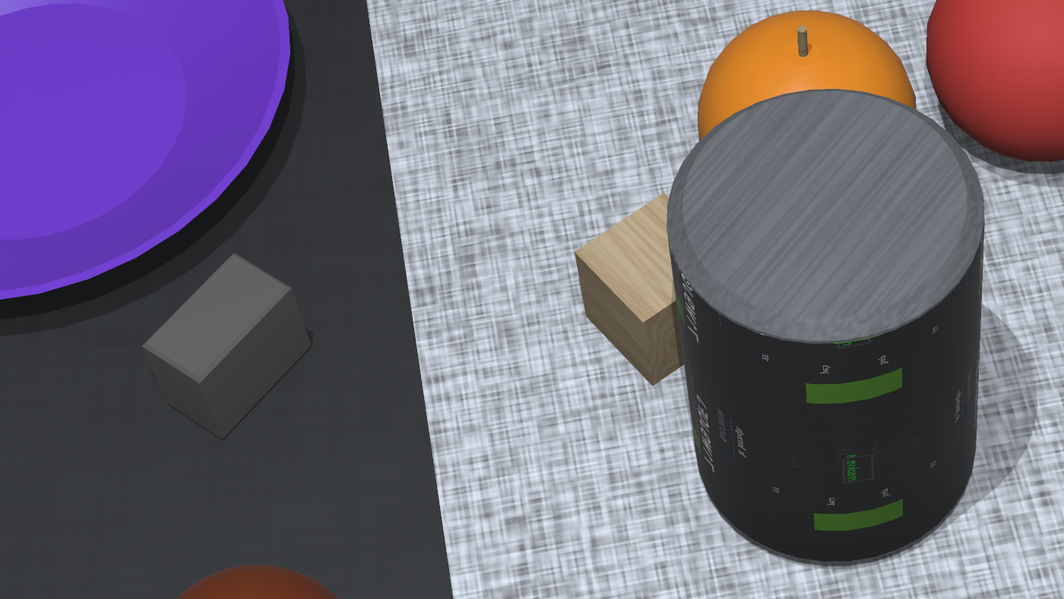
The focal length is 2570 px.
If I drew a straight line from the block at 227,345 to the can at 830,320, how long would it be?
(a) 9.8 cm
(b) 18.9 cm
Answer: b
How much further from the lens than the can at 830,320 is the surface at 329,218?
(a) 17.5 cm
(b) 36.5 cm
(c) 8.4 cm
Answer: a
Calculate the distance from the surface at 329,218 to the surface at 1050,95.
(a) 21.1 cm
(b) 14.8 cm
Answer: a
Give me the range from the camera to the surface at 737,98.
(a) 43.3 cm
(b) 69.8 cm
Answer: b
What is the Euclidean distance between the surface at 966,34 and the surface at 737,98?
(a) 45.7 cm
(b) 6.5 cm
(c) 12.4 cm
(d) 23.8 cm
Answer: b
Camera-to-block at 227,345 range?
(a) 32.7 cm
(b) 69.5 cm
Answer: b
Estimate the true distance between the surface at 985,352 and the surface at 879,551.
(a) 1.7 cm
(b) 7.2 cm
(c) 3.5 cm
Answer: b
Estimate the camera's range to the surface at 985,352.
(a) 42.3 cm
(b) 25.6 cm
(c) 70.1 cm
Answer: c
